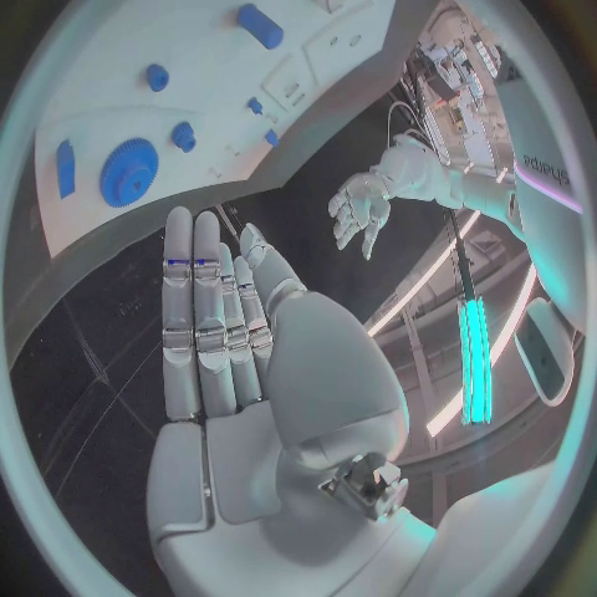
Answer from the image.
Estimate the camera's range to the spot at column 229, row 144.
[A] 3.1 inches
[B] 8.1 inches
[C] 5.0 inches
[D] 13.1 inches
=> [B] 8.1 inches
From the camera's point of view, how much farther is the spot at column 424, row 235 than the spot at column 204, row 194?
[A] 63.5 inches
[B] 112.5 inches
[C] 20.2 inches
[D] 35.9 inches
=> [D] 35.9 inches
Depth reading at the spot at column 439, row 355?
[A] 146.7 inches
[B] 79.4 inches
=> [B] 79.4 inches
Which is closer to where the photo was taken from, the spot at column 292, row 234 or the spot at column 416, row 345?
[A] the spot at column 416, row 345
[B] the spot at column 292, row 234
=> [B] the spot at column 292, row 234
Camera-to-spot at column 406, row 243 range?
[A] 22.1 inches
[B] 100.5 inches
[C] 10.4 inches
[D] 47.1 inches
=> [D] 47.1 inches
